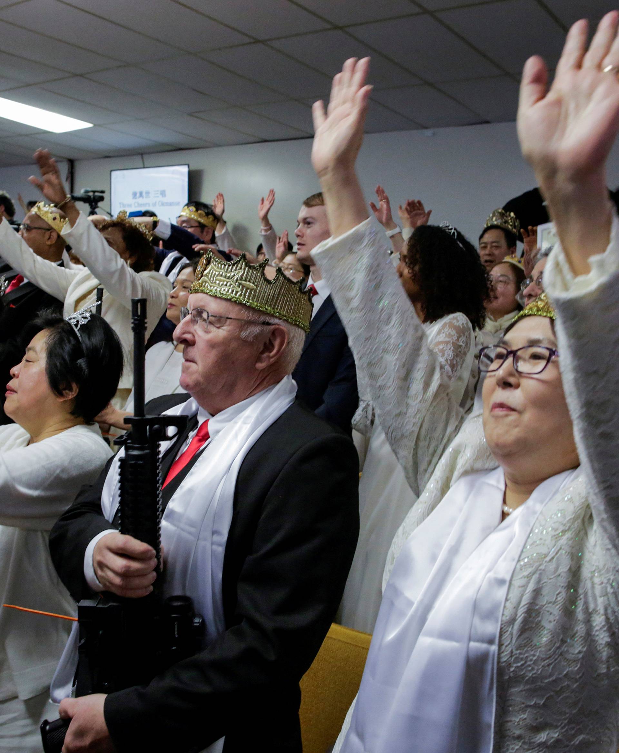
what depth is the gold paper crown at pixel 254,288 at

around 6ft

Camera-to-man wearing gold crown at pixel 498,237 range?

around 14ft

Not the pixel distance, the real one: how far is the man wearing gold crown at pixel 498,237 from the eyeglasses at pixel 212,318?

around 8ft

